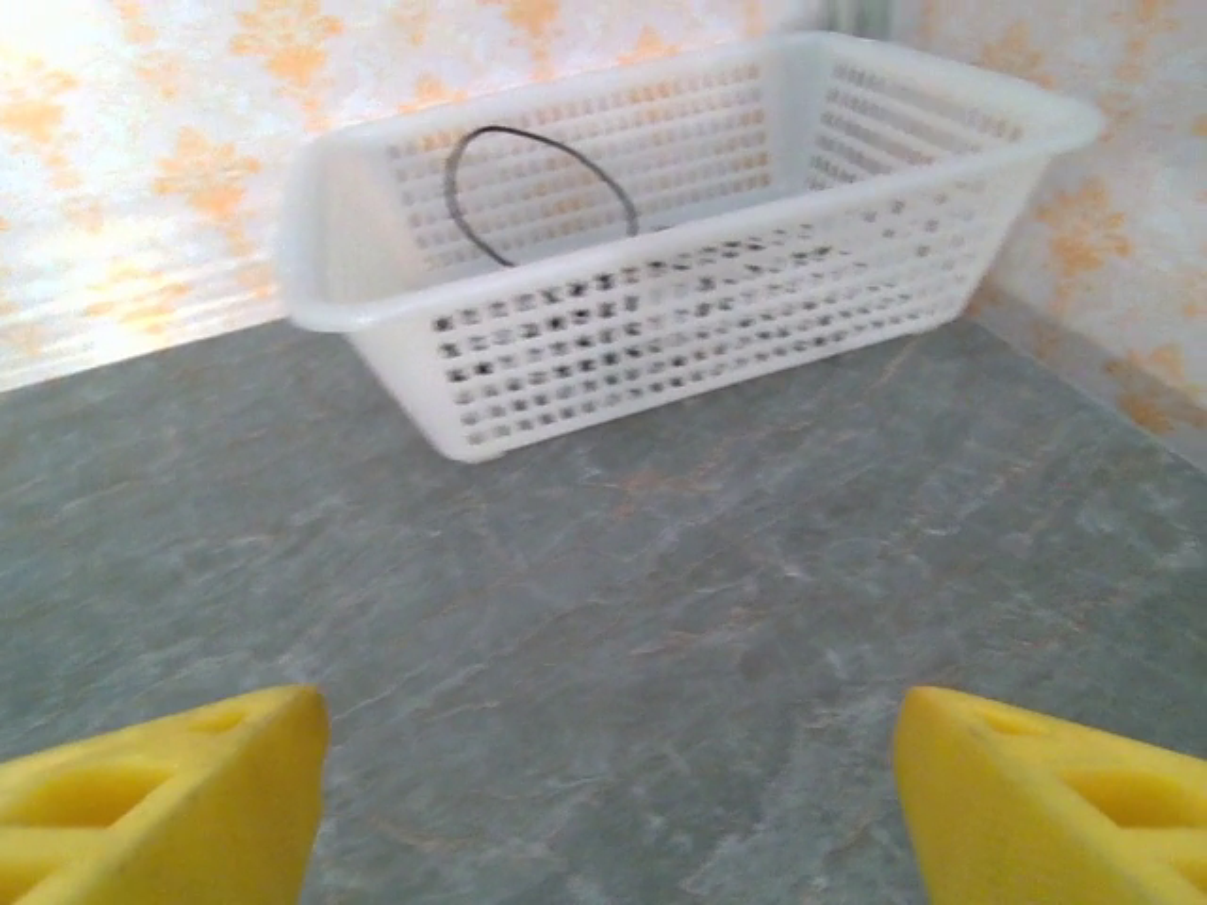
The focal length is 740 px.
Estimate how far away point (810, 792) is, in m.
0.213
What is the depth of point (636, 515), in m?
0.309
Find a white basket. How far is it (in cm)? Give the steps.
Location: (661, 312)
Endpoints: (295, 323), (1094, 136)
Size in the image = √((1094 - 295)² + (323 - 136)²) = 821 px
True size ≈ 31.9 cm
Distance = focal length × true size / size in the image = 740 × 31.9 / 821 = 28.8 cm
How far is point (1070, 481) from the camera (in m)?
0.291
